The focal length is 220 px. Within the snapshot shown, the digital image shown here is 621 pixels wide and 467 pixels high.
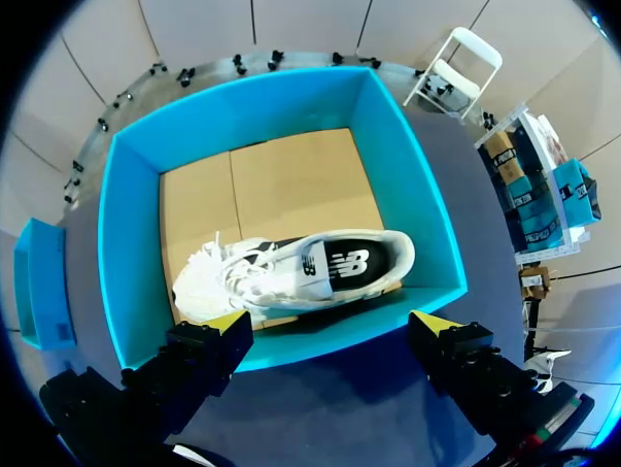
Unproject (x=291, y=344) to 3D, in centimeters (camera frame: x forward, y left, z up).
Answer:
(17.3, 1.8, -9.7)

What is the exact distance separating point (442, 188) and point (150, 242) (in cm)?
50.5

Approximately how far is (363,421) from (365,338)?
24.7 cm

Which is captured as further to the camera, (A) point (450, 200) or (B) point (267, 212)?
(A) point (450, 200)

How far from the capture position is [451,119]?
39.3 centimetres

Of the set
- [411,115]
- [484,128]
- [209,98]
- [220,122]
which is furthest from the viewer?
[484,128]

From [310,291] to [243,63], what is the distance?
81.62 inches

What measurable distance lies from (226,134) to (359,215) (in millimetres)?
242

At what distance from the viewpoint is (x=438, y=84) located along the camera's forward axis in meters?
1.46

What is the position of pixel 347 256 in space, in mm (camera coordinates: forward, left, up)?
(260, -45, -28)

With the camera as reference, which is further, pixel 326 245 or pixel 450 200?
pixel 450 200

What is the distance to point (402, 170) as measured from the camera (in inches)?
9.22

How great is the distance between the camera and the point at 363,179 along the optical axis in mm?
333

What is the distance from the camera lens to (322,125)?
1.094ft

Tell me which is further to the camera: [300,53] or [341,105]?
[300,53]

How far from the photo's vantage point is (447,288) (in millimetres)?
187

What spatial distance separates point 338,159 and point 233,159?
17.3cm

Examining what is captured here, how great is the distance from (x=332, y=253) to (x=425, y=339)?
0.18 m

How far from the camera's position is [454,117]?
0.40m

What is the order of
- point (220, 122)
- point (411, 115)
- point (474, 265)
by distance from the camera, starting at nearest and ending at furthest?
point (220, 122) → point (474, 265) → point (411, 115)

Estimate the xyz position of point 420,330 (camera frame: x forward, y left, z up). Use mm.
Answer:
(84, -50, -45)

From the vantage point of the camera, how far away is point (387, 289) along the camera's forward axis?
0.965ft

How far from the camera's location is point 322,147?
1.116 feet
